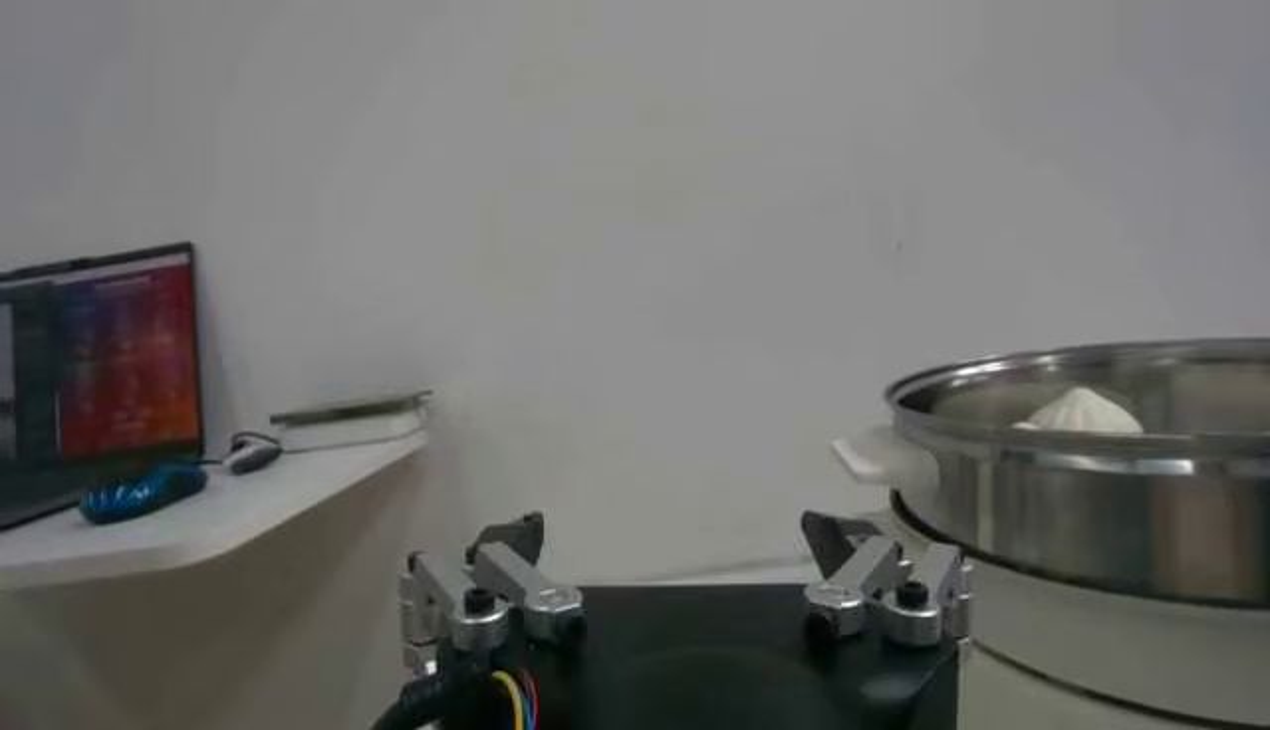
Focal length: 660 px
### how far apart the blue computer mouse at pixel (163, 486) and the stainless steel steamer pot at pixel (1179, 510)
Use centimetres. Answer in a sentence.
Measured in 3D, the distance from the blue computer mouse at pixel (163, 486) to the stainless steel steamer pot at pixel (1179, 510) is 62 cm.

